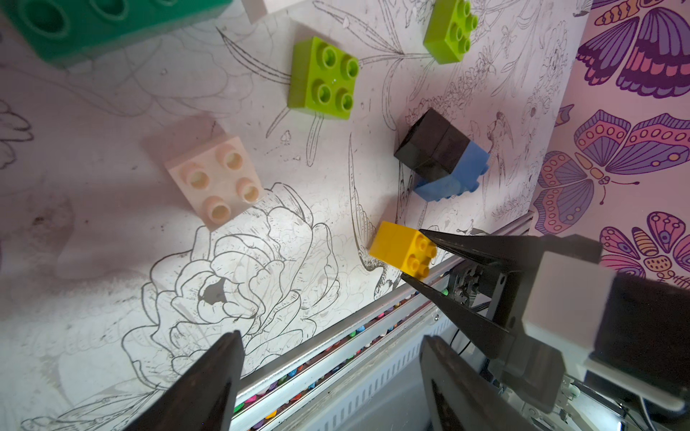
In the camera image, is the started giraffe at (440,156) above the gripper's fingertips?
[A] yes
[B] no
A

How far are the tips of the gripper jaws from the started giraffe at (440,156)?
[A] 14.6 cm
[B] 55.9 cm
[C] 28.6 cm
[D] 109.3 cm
A

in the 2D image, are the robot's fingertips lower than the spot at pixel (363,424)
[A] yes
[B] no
B

